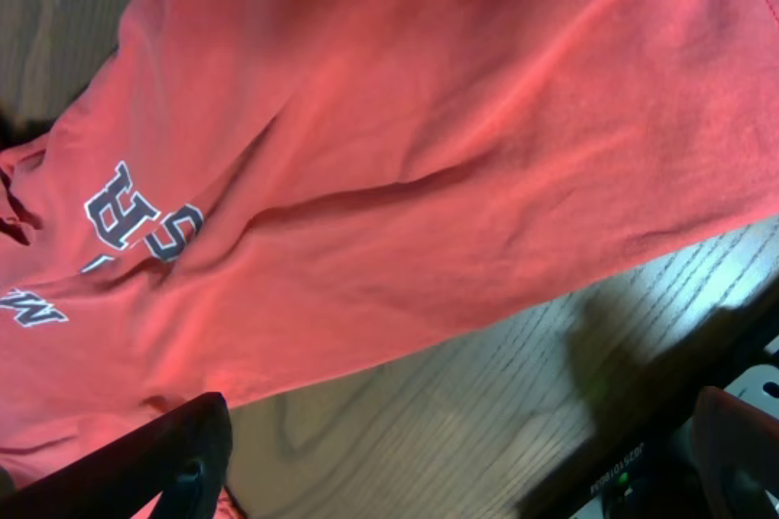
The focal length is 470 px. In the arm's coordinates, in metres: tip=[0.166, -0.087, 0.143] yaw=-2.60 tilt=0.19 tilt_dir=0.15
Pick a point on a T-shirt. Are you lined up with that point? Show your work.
T-shirt: pixel (334, 174)
Where the gripper would land: (512, 219)
Error right in the picture ~ -0.095 m
Error up in the picture ~ 0.021 m
Picture right, in the arm's axes = (cos(yaw), sin(yaw)) = (cos(-2.60), sin(-2.60)) = (-0.857, -0.516)
Picture up, in the arm's axes = (-sin(yaw), cos(yaw)) = (0.516, -0.857)
Move = error right * picture right + error up * picture up = -0.095 * (-0.857, -0.516) + 0.021 * (0.516, -0.857) = (0.092, 0.031) m
Goal = tip + move = (0.166, -0.087) + (0.092, 0.031) = (0.258, -0.056) m
Distance to move = sqrt(0.092**2 + 0.031**2) = 0.097 m
Lined up (within 0.02 m)? 0.097 >= 0.02, so no
